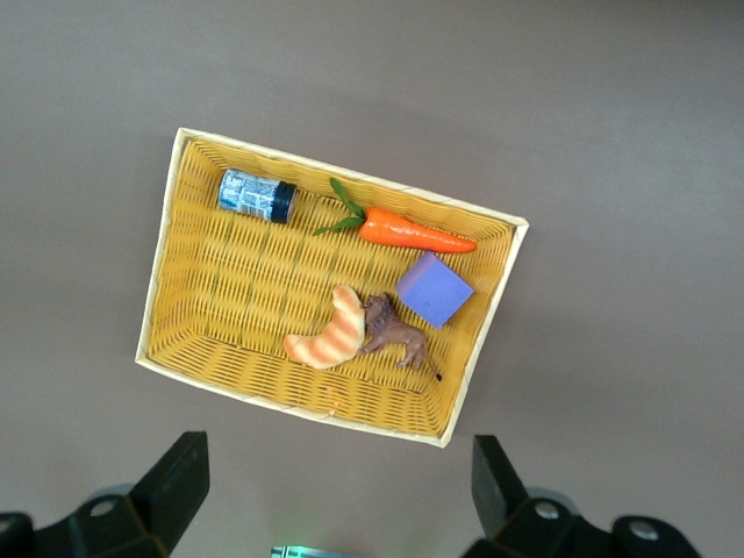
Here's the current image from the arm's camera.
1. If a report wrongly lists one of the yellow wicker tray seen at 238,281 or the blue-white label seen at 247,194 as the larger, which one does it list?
the blue-white label
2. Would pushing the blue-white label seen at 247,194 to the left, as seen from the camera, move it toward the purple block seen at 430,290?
no
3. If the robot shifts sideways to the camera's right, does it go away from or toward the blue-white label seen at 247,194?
away from
